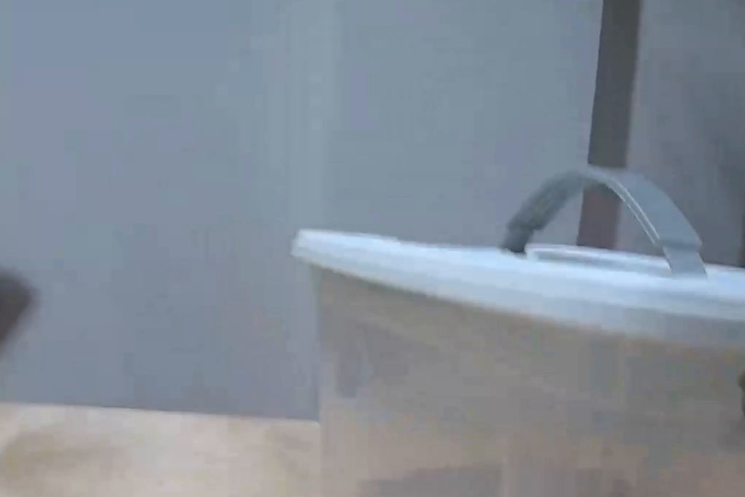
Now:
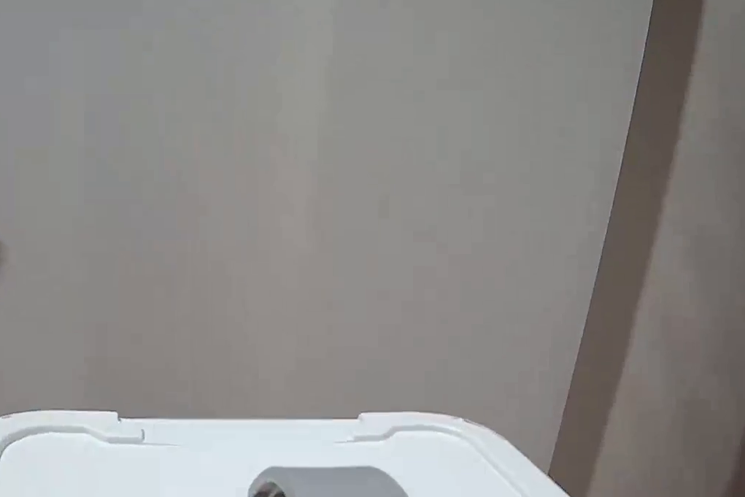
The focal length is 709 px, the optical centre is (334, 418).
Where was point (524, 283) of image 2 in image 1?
hidden
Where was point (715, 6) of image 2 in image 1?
[648, 47]
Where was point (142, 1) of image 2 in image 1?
[165, 66]
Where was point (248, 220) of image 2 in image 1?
[265, 252]
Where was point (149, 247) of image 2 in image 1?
[176, 281]
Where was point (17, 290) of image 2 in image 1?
[53, 328]
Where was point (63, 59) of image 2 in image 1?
[95, 118]
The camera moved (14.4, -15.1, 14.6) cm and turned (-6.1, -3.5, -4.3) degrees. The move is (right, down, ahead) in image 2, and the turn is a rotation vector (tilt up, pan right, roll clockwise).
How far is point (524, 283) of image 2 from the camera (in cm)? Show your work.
In image 1: hidden, so can't triangulate
Depth by eye ≈ 120.7 cm
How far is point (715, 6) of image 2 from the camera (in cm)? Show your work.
In image 1: (648, 47)
Lens distortion: too large to triangulate
Depth by eye ≈ 118.0 cm
